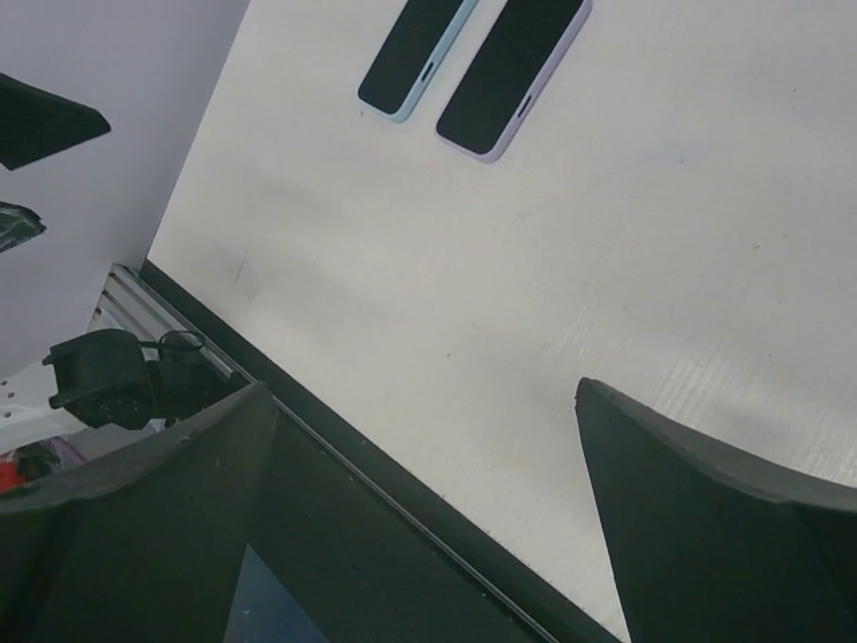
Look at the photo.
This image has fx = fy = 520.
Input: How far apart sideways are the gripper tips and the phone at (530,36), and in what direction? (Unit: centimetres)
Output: It comes to 8.3 cm to the right.
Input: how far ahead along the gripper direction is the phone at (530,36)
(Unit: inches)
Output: Still 14.5 in.
